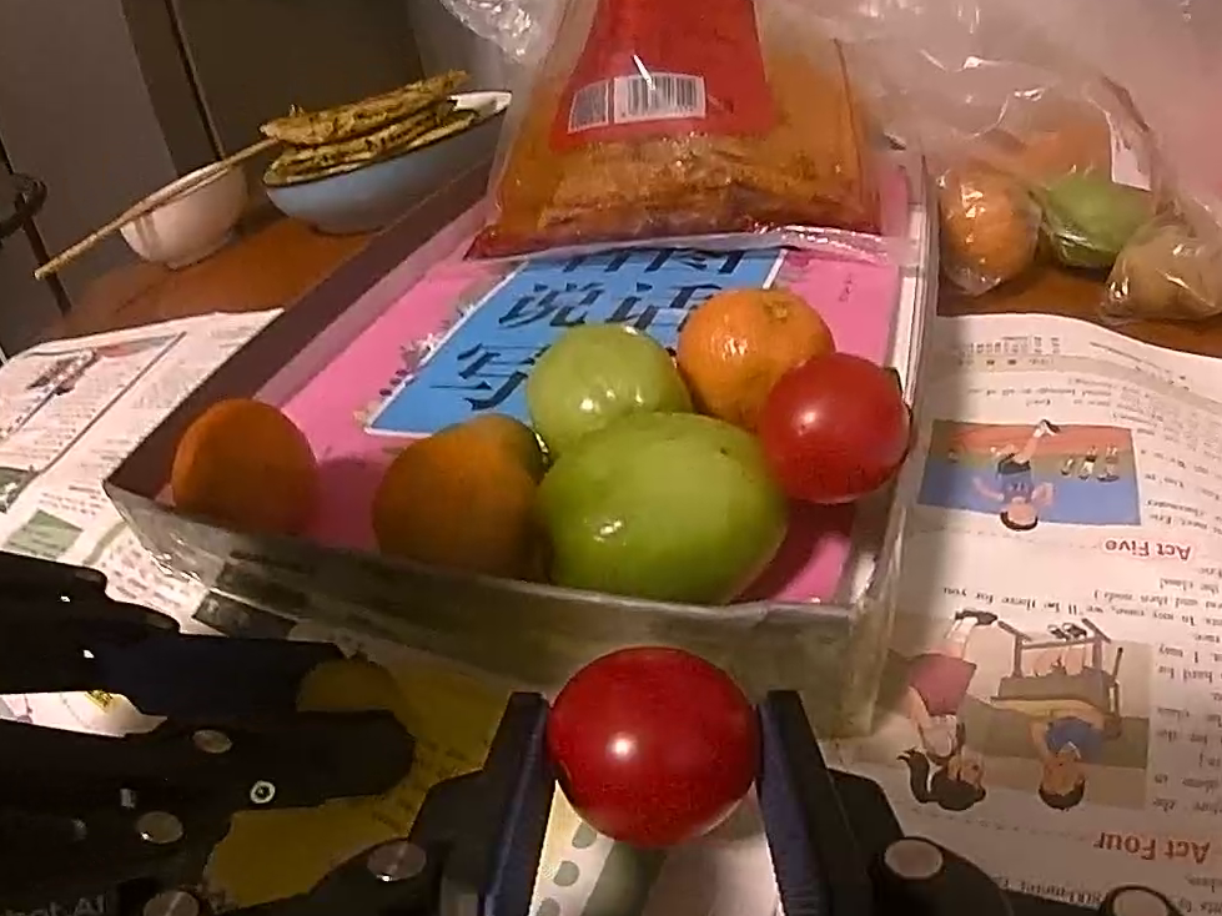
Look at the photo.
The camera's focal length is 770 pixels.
Q: How much jaw opening does the red tomato near column 649, row 728 require? (in mm) Just the number.
A: 31
Q: Is the plastic bag near column 677, row 109 farther from the camera than the red tomato near column 649, row 728, or is it the other way around?
A: plastic bag
